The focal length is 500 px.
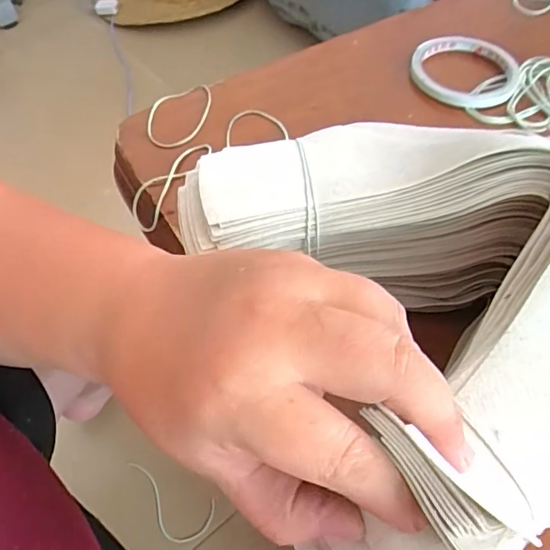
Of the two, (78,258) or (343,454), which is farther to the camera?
(78,258)

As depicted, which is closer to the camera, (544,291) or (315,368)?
(315,368)

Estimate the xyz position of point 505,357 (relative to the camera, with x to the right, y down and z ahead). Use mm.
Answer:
(89, 32, 194)

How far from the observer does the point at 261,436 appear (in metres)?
0.144

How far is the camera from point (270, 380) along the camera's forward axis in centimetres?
14.6

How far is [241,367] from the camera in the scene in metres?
0.146

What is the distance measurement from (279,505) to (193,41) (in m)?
1.246

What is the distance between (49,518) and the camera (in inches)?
9.61

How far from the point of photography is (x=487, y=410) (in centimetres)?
18.6

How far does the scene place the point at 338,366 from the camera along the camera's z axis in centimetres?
14.8

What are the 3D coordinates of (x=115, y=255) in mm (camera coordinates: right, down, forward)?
(-67, -8, 210)

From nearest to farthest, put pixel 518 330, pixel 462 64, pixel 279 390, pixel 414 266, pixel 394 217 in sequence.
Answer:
pixel 279 390
pixel 518 330
pixel 394 217
pixel 414 266
pixel 462 64

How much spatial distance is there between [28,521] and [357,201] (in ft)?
0.706

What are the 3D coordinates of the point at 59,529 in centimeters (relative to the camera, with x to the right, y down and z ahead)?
(-10.4, 12.3, 24.4)

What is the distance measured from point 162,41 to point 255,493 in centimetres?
126.9

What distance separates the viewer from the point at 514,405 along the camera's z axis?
7.32 inches

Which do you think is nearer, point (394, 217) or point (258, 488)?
point (258, 488)

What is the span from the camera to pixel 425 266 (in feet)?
0.940

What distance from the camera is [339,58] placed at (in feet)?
1.526

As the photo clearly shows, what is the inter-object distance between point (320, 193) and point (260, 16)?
3.627ft

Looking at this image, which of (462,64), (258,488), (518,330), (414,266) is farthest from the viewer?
(462,64)

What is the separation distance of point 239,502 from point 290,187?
14.4 cm

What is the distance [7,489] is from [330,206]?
20.5 centimetres
